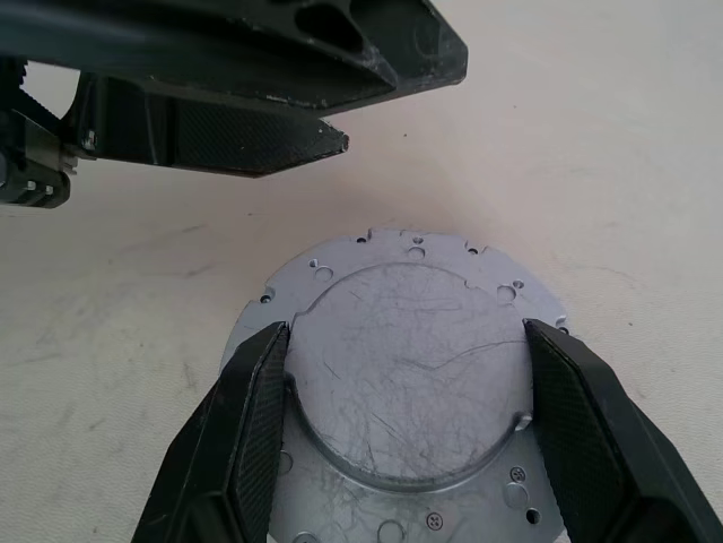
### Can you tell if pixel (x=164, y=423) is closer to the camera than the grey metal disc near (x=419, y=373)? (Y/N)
N

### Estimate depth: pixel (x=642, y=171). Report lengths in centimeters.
Close to 18.6 cm.

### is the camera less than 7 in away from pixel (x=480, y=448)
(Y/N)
Y

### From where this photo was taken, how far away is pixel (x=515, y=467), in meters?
0.088 m.

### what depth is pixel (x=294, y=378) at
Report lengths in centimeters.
9.5 cm, roughly.

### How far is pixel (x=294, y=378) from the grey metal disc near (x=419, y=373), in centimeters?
Roughly 2.7 cm.

